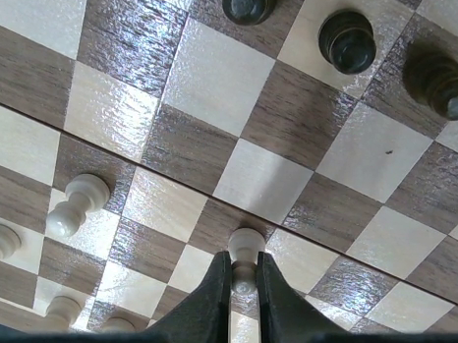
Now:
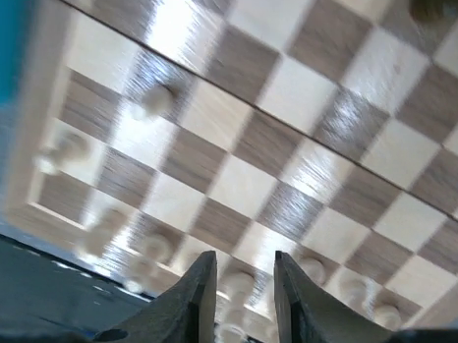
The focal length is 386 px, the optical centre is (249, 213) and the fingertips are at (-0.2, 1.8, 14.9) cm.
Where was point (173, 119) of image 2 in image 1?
[114, 209]
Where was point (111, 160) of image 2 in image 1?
[52, 250]
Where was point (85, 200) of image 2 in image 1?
[31, 288]
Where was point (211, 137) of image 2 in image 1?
[161, 227]
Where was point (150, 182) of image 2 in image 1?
[101, 271]
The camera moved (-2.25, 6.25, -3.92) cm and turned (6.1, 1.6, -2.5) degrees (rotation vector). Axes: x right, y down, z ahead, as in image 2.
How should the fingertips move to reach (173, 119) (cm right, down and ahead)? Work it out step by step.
Match in image 1: (114, 209)
Lens distortion: small
Corrected for the turn = (114, 209) rotated by (-6.1, -1.6, 2.5) degrees = (101, 244)
Parallax in y = 244 − 119 = 125 px
Pixels from centre = 244 − 213 = 31 px
Depth = (focal length × move down − pixels from centre × move ahead) / parallax = (386 × 6.25 − 31 × (-3.92)) / 125 = (2412.5 − (-121.52)) / 125 = 2534.02 / 125 = 20.3 cm
Right of the camera = (x − centre x) × depth / focal length = (173 − 249) × 20.3 / 386 = -4.0 cm
Down from the camera = (y − centre y) × depth / focal length = (119 − 213) × 20.3 / 386 = -4.9 cm
Offset = (right, down, depth) − fingertips = (-4.0, -4.9, 20.3) − (-0.2, 1.8, 14.9) = (-3.8, -6.7, 5.4) cm
Is that point where the fingertips would close? no
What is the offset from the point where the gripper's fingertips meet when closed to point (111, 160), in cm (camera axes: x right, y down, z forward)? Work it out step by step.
Match in image 1: (52, 250)
Lens distortion: small
Corrected for the turn = (52, 250) rotated by (-6.1, -1.6, 2.5) degrees = (33, 284)
Parallax in y = 284 − 160 = 124 px
Pixels from centre = 284 − 213 = 71 px
Depth = (focal length × move down − pixels from centre × move ahead) / parallax = (386 × 6.25 − 71 × (-3.92)) / 124 = (2412.5 − (-278.32)) / 124 = 2690.82 / 124 = 21.7 cm
Right of the camera = (x − centre x) × depth / focal length = (111 − 249) × 21.7 / 386 = -7.8 cm
Down from the camera = (y − centre y) × depth / focal length = (160 − 213) × 21.7 / 386 = -3.0 cm
Offset = (right, down, depth) − fingertips = (-7.8, -3.0, 21.7) − (-0.2, 1.8, 14.9) = (-7.6, -4.8, 6.8) cm
Is that point where the fingertips would close? no
